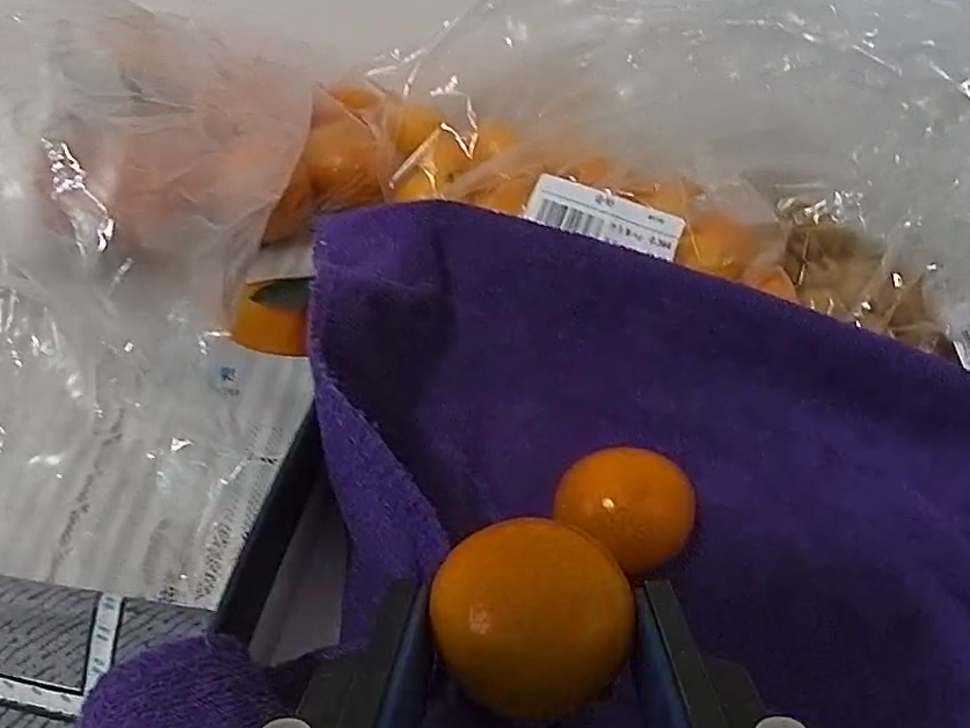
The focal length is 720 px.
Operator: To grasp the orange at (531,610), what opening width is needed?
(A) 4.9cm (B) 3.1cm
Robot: (B) 3.1cm
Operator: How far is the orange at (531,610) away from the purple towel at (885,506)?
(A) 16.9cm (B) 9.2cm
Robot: (A) 16.9cm
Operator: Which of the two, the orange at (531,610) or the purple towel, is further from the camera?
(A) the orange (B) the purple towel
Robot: (B) the purple towel
